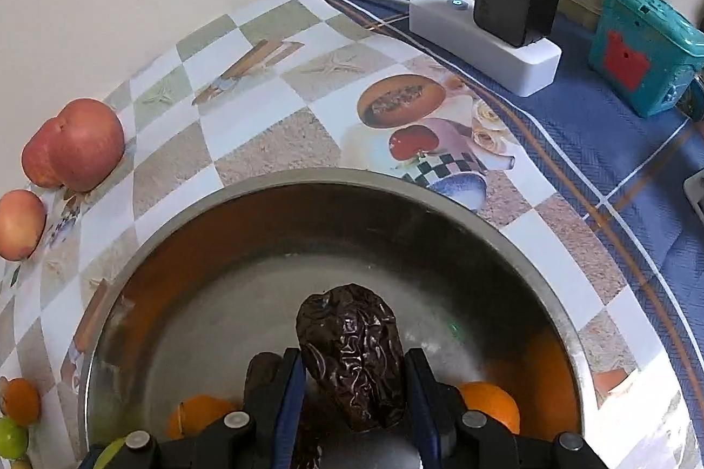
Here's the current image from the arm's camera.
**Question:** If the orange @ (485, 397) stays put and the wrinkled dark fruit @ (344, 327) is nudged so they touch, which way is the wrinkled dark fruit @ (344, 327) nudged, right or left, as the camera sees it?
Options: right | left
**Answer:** right

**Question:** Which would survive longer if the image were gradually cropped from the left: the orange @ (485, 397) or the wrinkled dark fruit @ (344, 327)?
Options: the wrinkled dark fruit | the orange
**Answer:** the orange

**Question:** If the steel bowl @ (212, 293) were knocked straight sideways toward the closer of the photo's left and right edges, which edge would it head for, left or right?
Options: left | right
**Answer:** left

